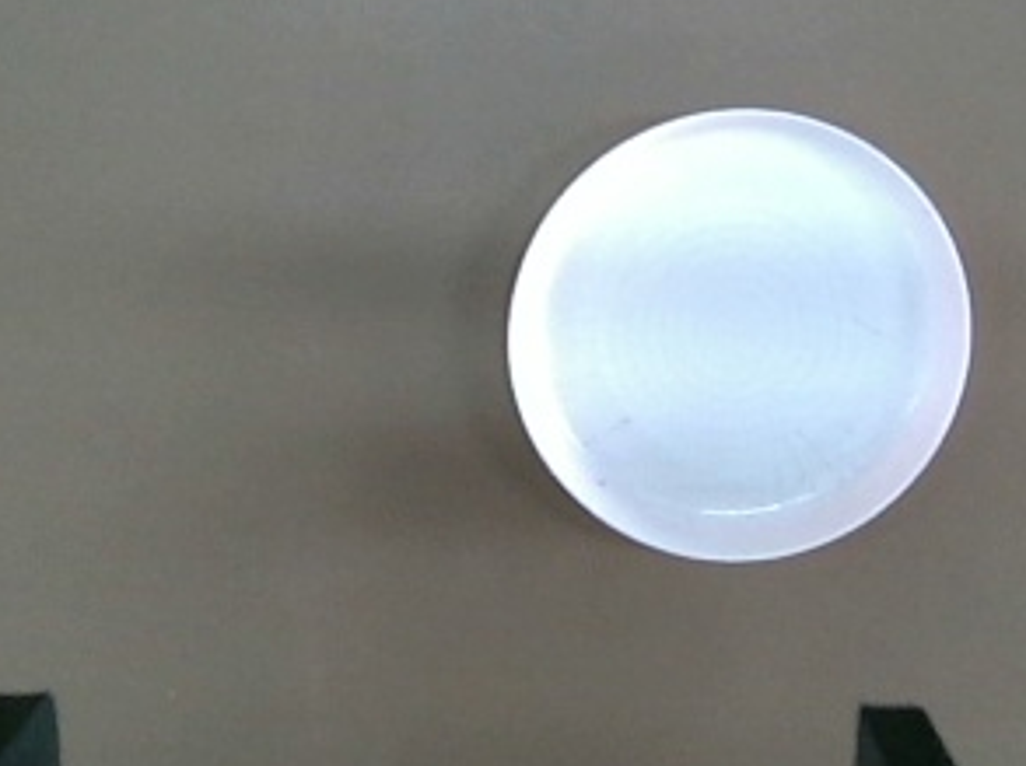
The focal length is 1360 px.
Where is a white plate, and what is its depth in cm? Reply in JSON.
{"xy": [740, 299], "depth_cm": 55.3}
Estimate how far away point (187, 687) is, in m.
0.579
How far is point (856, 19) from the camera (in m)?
0.540
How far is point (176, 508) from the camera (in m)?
0.567
